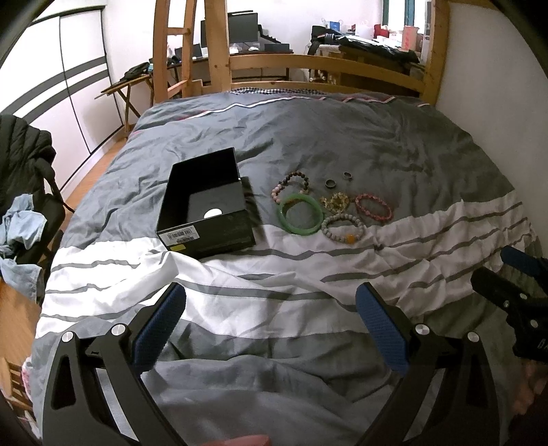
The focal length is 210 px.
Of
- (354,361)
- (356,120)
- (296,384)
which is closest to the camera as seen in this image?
(296,384)

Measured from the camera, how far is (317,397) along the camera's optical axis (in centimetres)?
15.7

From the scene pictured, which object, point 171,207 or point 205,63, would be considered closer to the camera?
point 171,207

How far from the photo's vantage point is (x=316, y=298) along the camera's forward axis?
0.236m

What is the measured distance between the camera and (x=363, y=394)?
164 millimetres

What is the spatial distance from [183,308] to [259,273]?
0.154 meters

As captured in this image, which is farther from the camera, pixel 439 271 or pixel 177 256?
pixel 439 271

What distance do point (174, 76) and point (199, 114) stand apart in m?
1.701

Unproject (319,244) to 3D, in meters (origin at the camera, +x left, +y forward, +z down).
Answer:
(-0.071, 0.310, 0.023)

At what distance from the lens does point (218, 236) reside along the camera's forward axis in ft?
0.843

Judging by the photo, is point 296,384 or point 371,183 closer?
point 296,384

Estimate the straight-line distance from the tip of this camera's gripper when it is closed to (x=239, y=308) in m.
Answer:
0.102

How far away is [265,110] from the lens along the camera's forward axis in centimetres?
57.4

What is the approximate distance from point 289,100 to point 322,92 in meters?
0.345

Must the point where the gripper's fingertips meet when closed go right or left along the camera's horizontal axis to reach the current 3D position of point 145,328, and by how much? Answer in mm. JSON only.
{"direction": "left", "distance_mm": 51}

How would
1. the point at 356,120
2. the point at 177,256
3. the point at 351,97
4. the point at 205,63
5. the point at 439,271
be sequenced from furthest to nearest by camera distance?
the point at 205,63 → the point at 351,97 → the point at 356,120 → the point at 439,271 → the point at 177,256

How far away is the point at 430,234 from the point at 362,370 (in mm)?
270

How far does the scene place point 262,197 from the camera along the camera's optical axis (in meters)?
0.356

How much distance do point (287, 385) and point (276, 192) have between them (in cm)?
29.7

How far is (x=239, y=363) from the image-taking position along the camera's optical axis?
165 millimetres

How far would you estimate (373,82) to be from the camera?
2.629ft

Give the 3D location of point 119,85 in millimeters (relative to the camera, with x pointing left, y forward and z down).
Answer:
(1374, 1190, -1287)

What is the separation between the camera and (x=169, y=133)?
507 millimetres

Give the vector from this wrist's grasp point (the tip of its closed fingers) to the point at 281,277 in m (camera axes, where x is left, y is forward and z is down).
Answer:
(-0.011, 0.110, 0.021)

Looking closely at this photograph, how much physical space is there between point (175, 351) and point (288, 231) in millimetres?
231

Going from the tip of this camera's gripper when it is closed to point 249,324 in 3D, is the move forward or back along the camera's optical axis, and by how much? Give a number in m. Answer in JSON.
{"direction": "forward", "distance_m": 0.074}

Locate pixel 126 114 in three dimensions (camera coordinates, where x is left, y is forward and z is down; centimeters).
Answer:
(153.9, 159.3, -121.2)
